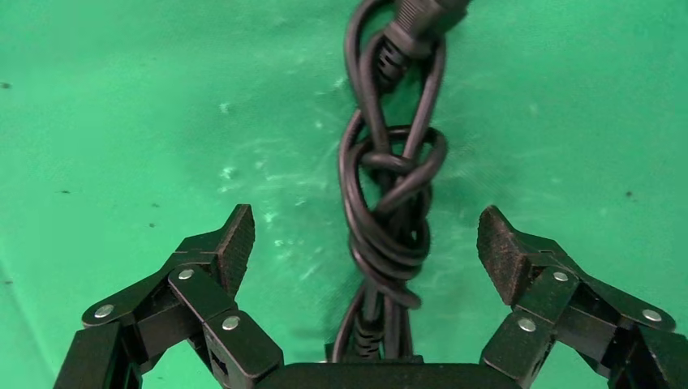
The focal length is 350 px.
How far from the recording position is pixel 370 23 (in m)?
0.154

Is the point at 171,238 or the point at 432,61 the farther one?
the point at 171,238

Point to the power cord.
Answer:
[389, 203]

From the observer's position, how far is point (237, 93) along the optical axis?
16.7cm

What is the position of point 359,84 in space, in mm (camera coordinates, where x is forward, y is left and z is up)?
(150, -9, 47)

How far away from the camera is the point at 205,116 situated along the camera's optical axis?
0.174 metres

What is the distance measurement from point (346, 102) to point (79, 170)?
5.98 inches

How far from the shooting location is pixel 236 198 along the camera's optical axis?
0.629 ft

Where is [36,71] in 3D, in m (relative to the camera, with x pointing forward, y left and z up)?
(0.175, 0.148, 0.060)

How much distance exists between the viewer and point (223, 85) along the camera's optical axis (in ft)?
0.544

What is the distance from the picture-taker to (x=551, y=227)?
179 millimetres

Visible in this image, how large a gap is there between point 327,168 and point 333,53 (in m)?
0.055

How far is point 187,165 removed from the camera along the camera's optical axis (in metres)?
0.187

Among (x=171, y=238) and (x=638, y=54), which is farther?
(x=171, y=238)

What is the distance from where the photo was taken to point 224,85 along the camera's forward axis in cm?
16.6

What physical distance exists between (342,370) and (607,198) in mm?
165

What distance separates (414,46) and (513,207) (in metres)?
0.097
